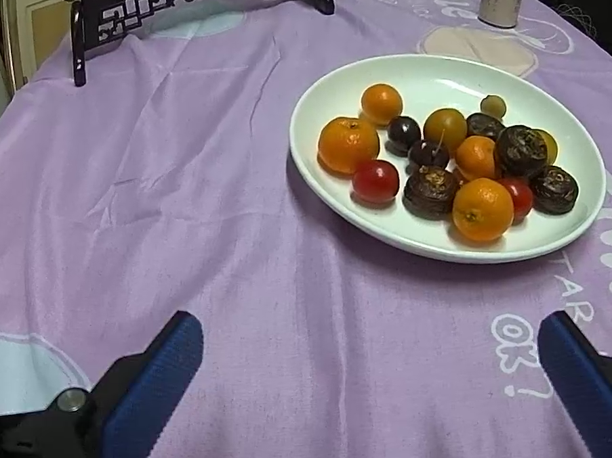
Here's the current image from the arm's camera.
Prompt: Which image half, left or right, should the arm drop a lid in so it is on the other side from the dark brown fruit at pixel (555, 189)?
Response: Left.

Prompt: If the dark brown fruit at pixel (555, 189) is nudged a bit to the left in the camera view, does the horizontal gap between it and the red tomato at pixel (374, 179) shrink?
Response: Yes.

